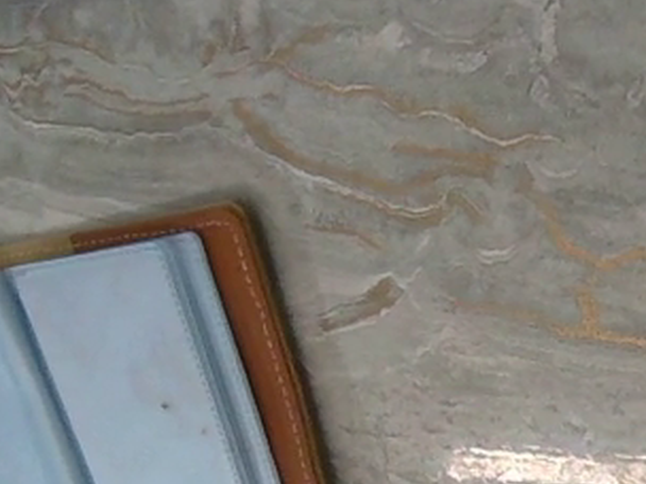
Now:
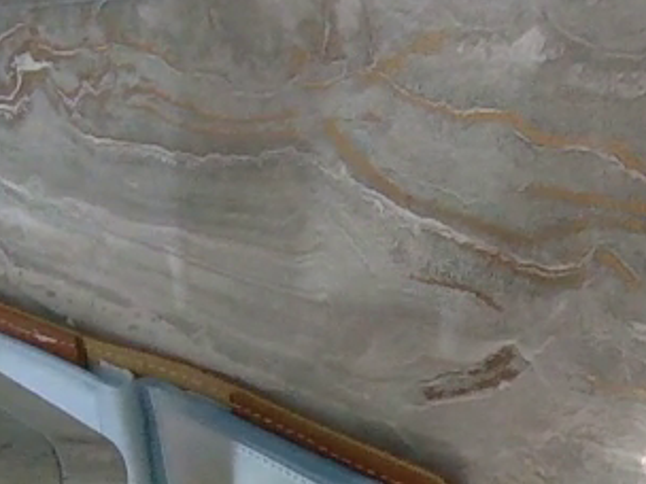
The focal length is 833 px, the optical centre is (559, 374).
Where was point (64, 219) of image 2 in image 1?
[6, 197]
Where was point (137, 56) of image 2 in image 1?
[72, 51]
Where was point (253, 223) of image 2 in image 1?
[175, 190]
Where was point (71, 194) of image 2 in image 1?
[12, 174]
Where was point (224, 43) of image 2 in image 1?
[148, 39]
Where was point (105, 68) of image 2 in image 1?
[44, 63]
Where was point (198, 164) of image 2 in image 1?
[127, 142]
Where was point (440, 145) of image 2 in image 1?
[326, 116]
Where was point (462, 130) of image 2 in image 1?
[342, 103]
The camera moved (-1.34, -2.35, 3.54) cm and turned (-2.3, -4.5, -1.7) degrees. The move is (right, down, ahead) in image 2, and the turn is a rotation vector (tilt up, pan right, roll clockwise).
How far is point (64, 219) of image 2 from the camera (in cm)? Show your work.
Match in image 1: (6, 197)
Lens distortion: too large to triangulate
Depth ≈ 18.2 cm
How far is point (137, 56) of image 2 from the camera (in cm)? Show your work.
Match in image 1: (72, 51)
Lens distortion: too large to triangulate
Depth ≈ 15.4 cm
